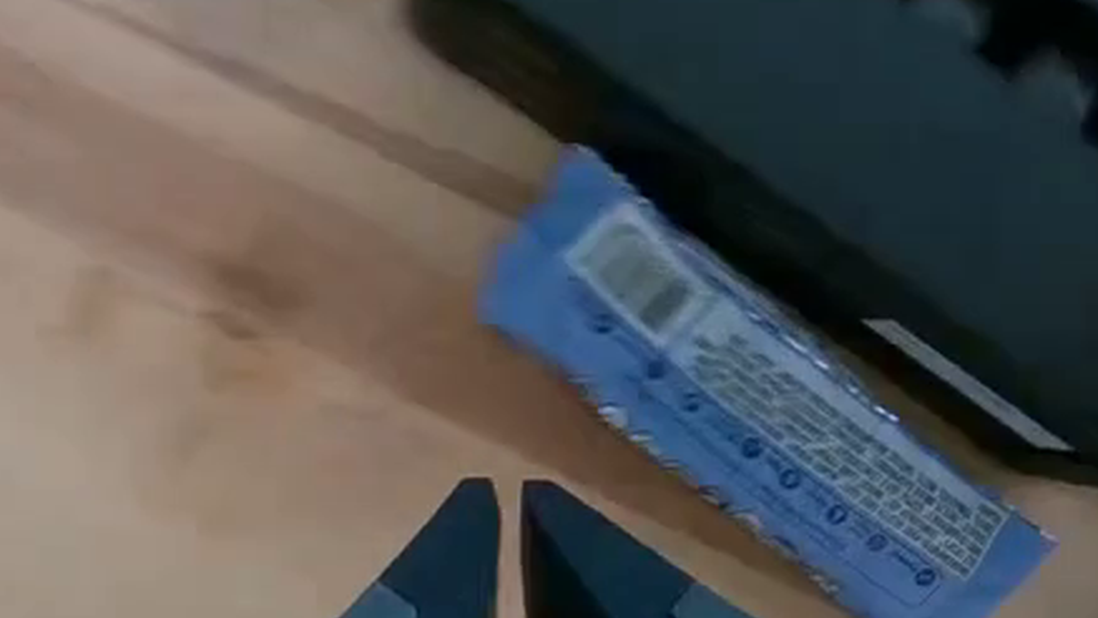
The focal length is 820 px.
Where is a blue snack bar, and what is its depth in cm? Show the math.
Location: (765, 413)
Edges: (521, 222), (993, 610)
Size in pixels = √((993 − 521)² + (610 − 222)²) = 611 px
True size ≈ 12.4 cm
Depth = focal length × true size / size in pixels = 820 × 12.4 / 611 = 16.6 cm
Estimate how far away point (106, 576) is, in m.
0.169
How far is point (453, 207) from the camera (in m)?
0.166
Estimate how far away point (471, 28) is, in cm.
14.5
